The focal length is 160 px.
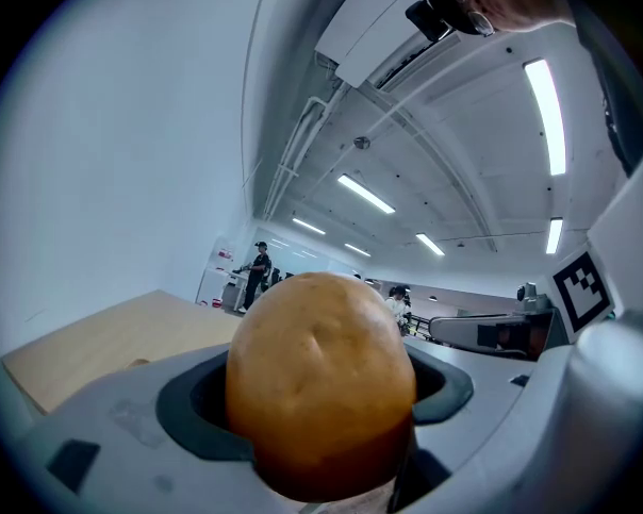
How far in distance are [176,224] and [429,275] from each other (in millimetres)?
5616

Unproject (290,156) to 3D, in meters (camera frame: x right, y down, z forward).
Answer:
(-0.434, -1.401, 2.022)

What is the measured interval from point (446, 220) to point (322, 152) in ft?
10.418

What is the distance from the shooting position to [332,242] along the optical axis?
537.2 cm

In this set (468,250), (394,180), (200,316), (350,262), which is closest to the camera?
(200,316)

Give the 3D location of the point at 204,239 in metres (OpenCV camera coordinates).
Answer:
(-1.164, -0.178, 1.396)

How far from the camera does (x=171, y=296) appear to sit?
2.529 feet

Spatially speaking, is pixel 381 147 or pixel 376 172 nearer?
pixel 381 147

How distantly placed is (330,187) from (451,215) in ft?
9.646

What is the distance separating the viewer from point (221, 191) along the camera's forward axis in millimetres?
1313

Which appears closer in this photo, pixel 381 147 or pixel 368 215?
pixel 381 147

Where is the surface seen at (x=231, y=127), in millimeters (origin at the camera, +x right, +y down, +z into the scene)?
(-608, -893, 839)

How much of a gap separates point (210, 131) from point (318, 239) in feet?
15.221

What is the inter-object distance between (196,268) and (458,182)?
3722mm

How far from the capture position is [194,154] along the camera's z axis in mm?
633

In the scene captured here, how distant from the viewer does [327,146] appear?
8.429ft

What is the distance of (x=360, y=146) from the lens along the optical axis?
1.572 m

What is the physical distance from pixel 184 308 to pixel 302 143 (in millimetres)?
2118

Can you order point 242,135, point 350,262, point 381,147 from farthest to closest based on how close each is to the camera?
point 350,262 → point 381,147 → point 242,135

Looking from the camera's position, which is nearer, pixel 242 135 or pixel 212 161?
pixel 212 161

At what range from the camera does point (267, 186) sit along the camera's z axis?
153.52 inches

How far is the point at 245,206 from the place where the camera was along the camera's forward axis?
2.849 meters

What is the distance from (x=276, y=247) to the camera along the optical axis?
493.2 centimetres
